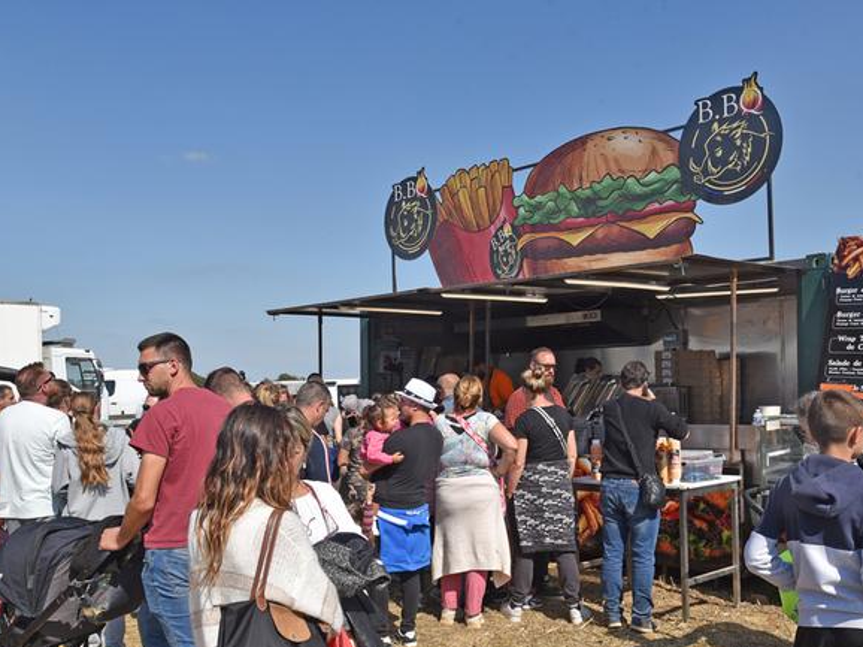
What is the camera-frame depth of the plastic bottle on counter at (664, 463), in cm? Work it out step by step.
Opposite edges: (665, 439), (665, 483)
True size across the view ~ 32.9 cm
Size in pixels = 483 - 439 = 44 px
Focal length ~ 840 px
Depth = focal length * true size / size in pixels = 840 * 32.9 / 44 = 628.1 cm
